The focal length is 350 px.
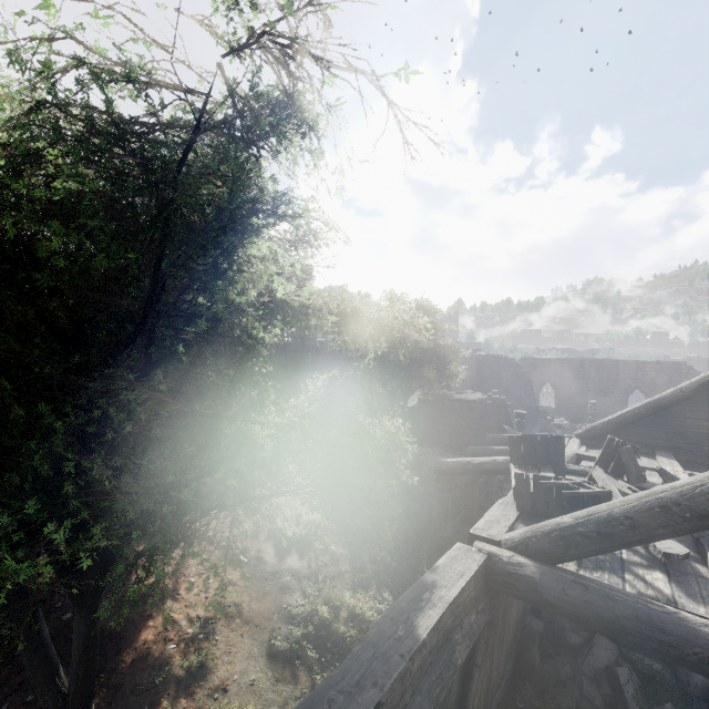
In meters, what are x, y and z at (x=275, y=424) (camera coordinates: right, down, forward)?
(-0.90, 0.80, 4.03)

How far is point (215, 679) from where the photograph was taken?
203 inches

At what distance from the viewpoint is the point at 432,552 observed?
28.8ft

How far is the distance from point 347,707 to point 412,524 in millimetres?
7787

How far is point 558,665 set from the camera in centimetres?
657

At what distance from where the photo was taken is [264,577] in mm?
7000

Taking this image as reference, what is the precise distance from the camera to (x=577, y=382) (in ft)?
131

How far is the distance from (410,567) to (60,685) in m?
6.62

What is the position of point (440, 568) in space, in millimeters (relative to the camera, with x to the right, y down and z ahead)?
(904, 2258, 3734)

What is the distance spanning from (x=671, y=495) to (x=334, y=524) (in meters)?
7.23

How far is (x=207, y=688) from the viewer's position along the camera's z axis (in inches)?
194

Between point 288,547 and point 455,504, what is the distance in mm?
6789

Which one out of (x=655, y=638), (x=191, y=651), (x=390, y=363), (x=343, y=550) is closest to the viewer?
(x=655, y=638)

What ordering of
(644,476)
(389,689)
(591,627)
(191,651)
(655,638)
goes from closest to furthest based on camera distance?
(389,689), (655,638), (591,627), (191,651), (644,476)

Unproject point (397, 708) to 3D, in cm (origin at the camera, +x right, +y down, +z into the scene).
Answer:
(29, 243, 244)

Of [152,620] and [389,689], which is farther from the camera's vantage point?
[152,620]

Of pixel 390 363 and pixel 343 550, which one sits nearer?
pixel 343 550

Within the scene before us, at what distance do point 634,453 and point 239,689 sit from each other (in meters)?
7.70

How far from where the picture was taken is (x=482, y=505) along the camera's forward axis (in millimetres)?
12523

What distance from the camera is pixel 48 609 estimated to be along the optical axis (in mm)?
5508

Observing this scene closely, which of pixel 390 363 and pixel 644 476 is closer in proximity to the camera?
pixel 644 476

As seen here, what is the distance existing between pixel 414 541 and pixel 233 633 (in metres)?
4.92

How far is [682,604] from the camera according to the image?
11.6 ft
